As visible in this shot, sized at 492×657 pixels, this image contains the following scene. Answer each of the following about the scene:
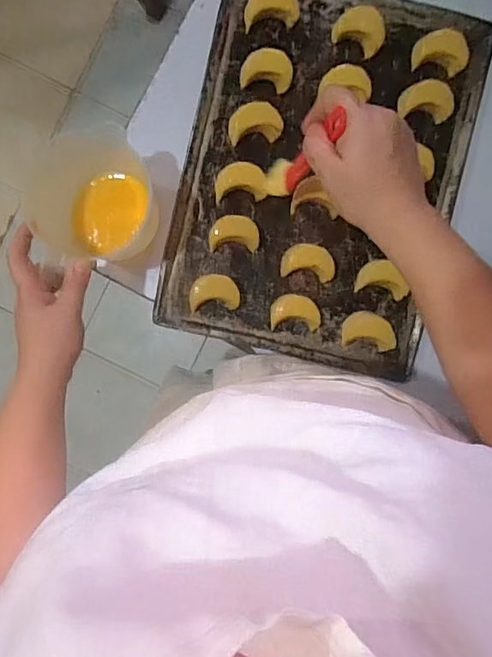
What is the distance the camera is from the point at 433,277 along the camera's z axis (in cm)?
37.6

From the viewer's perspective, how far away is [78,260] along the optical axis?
0.494 meters

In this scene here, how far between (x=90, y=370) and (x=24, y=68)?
2.762 feet

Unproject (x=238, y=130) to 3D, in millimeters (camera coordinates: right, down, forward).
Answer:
(-9, -237, 601)

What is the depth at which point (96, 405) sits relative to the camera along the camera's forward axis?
1.376m

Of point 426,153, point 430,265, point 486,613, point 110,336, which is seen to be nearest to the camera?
point 486,613

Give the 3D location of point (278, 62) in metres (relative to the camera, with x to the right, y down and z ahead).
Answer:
(0.037, -0.310, 0.583)

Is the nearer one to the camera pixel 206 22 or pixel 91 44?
pixel 206 22

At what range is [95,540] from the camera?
0.613 ft

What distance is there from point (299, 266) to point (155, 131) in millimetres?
241

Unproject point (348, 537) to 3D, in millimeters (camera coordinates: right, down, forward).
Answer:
(40, 82, 197)

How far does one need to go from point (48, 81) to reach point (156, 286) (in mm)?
1046

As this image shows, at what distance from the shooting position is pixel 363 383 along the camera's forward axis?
0.377m

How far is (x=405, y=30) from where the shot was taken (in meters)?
0.602

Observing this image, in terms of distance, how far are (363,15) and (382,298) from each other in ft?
1.107

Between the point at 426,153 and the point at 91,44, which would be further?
the point at 91,44

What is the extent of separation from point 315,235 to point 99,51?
3.607 feet

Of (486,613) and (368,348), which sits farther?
(368,348)

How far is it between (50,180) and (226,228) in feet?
3.277

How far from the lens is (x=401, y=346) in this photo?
637 mm

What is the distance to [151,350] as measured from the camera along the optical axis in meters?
1.313

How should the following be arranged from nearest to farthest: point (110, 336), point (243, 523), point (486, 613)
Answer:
1. point (486, 613)
2. point (243, 523)
3. point (110, 336)

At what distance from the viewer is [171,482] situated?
0.732 ft
